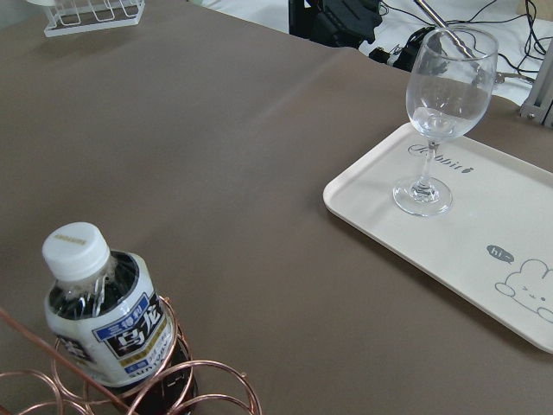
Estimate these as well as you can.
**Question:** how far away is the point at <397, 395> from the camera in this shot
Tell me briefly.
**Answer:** About 346 millimetres.

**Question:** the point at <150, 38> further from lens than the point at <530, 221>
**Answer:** yes

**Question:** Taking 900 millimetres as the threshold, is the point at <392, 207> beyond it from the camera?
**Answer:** no

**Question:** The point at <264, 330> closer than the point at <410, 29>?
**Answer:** yes

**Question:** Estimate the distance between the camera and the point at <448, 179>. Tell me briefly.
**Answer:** Close to 512 millimetres.

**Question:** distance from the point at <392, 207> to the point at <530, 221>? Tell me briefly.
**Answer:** Best guess: 153 millimetres.

